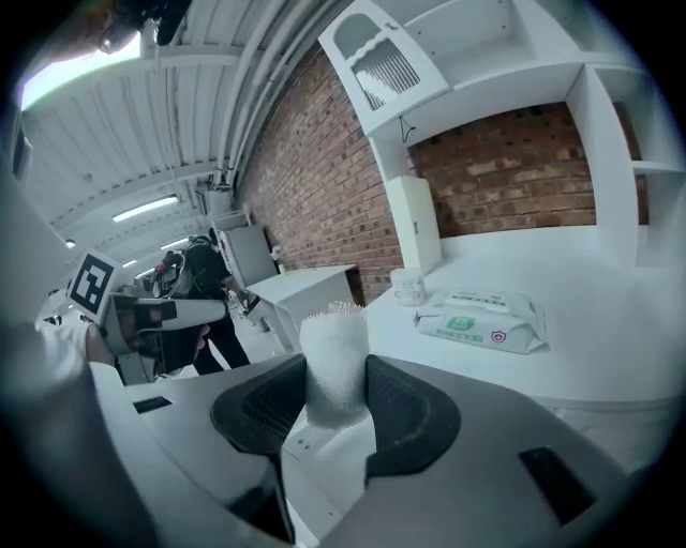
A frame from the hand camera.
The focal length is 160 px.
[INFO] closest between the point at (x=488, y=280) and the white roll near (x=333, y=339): white roll near (x=333, y=339)
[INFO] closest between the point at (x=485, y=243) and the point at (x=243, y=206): point at (x=485, y=243)
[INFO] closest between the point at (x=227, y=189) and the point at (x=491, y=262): point at (x=491, y=262)
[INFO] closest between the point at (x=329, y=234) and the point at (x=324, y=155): point at (x=324, y=155)
